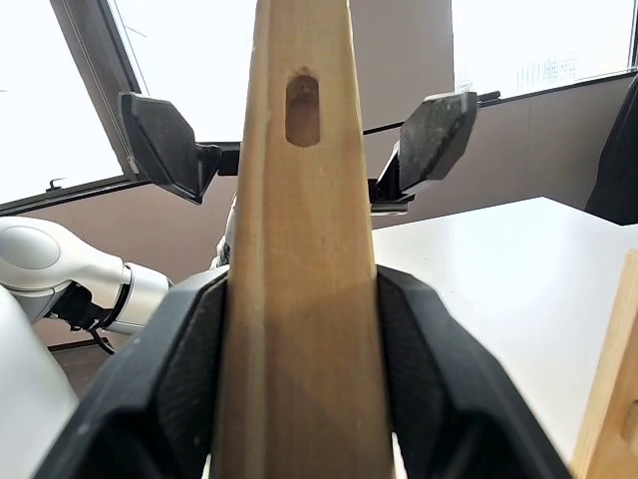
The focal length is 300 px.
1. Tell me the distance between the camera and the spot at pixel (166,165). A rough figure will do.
approximately 13 cm
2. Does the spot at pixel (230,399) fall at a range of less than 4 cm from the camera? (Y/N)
N
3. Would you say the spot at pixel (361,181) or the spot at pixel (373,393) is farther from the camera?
the spot at pixel (361,181)
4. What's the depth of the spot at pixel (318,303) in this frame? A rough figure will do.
approximately 8 cm
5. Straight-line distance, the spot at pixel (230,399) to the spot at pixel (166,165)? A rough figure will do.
approximately 10 cm
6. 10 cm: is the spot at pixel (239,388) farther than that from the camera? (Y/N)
N
